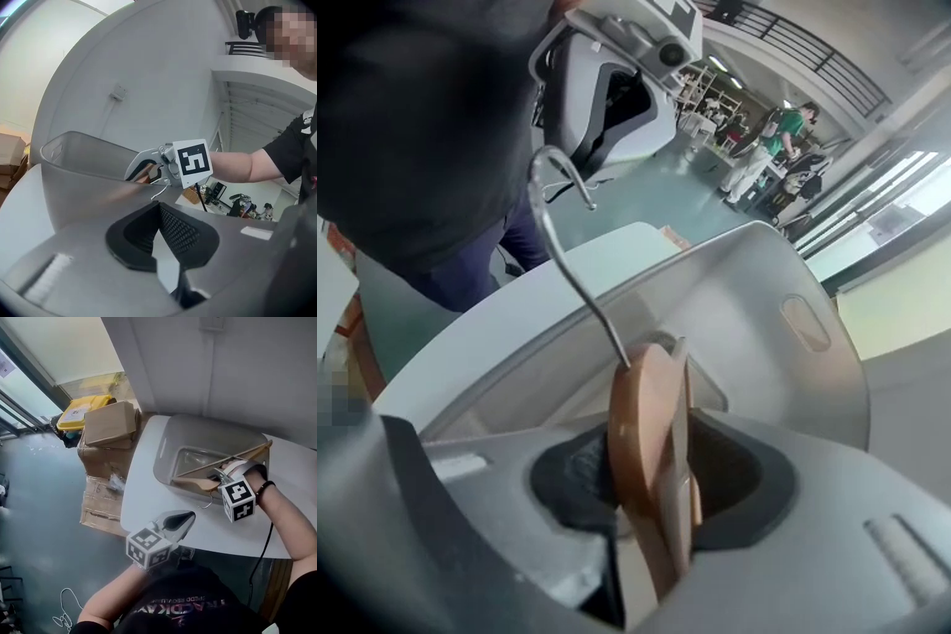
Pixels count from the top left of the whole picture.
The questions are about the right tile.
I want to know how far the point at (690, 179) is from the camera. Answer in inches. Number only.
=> 84
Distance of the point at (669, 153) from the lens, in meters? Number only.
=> 2.32
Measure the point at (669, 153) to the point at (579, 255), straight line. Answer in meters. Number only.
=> 3.20
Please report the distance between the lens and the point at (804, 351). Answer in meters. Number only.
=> 0.18
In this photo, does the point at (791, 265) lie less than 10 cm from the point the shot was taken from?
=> no
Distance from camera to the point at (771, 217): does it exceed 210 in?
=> no
